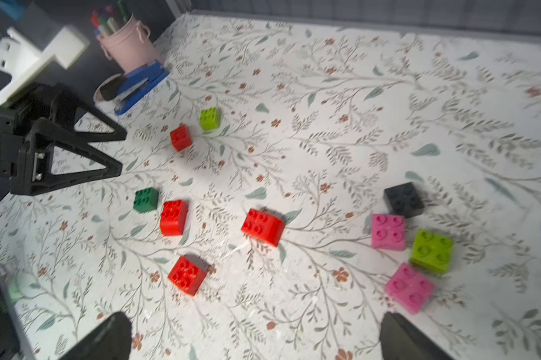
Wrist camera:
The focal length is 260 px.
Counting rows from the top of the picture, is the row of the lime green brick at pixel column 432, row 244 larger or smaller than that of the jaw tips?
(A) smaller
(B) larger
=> (A)
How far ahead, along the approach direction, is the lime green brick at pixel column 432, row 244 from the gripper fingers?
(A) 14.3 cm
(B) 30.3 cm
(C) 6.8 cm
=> (A)
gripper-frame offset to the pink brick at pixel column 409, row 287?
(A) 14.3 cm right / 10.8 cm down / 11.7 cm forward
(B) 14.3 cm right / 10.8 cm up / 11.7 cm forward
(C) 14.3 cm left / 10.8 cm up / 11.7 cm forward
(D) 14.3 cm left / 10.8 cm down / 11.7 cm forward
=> (A)
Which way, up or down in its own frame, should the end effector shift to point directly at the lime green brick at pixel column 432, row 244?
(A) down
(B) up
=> (A)
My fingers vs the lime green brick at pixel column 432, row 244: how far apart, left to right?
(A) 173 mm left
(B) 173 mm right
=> (B)
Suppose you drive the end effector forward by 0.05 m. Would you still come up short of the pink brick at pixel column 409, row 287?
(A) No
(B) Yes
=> (B)
